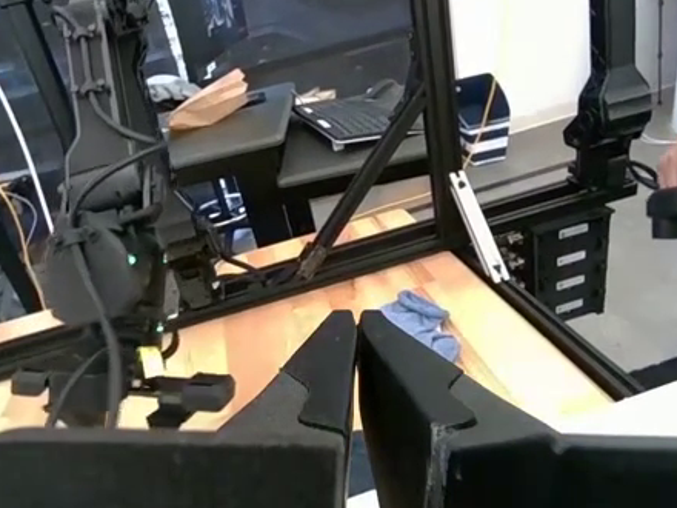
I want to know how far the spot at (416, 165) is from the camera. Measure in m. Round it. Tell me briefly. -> The spot at (416, 165) is at a depth of 0.86 m.
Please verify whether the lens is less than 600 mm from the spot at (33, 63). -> no
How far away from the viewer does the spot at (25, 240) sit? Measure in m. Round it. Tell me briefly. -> The estimated depth of the spot at (25, 240) from the camera is 2.11 m.
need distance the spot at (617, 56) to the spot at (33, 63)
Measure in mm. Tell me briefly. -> The distance from the spot at (617, 56) to the spot at (33, 63) is 958 mm.
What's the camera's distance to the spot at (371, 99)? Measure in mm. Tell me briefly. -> Looking through the camera, the spot at (371, 99) is about 1253 mm away.
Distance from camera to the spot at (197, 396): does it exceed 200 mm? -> yes
